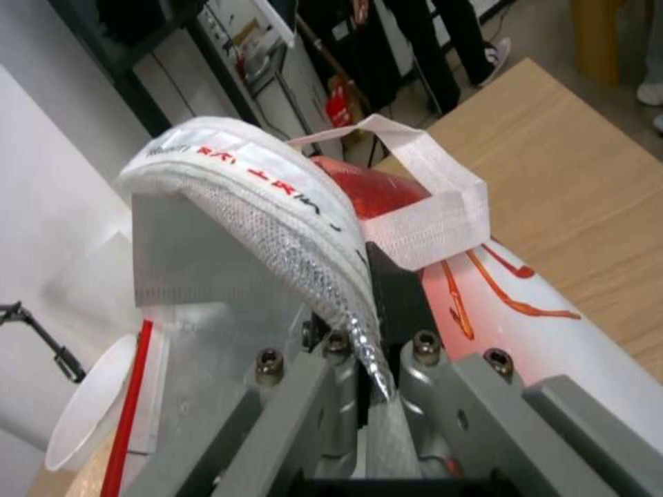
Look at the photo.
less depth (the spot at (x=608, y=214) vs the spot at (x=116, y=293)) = spot at (x=608, y=214)
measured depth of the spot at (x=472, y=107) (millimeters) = 641
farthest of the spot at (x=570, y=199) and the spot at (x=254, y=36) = spot at (x=254, y=36)
